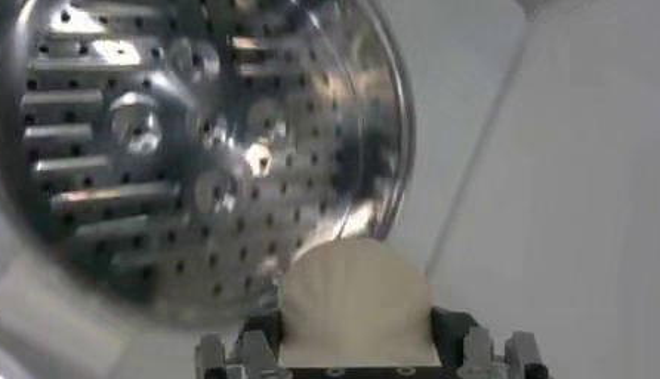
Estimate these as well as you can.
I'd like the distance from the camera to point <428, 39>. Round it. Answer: Roughly 28 inches.
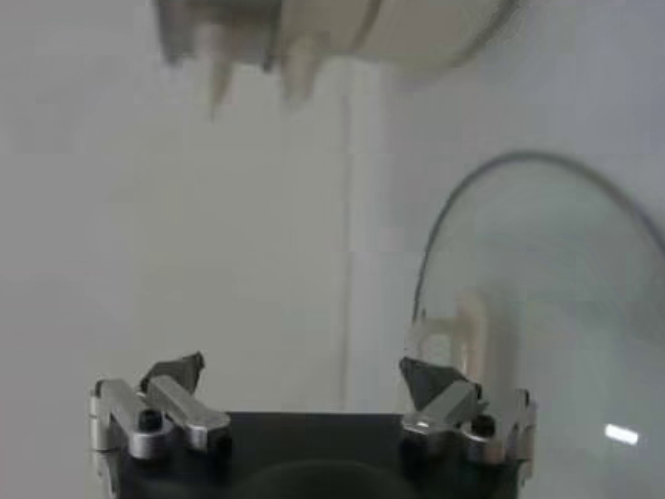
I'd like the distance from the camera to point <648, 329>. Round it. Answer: Roughly 10 inches.
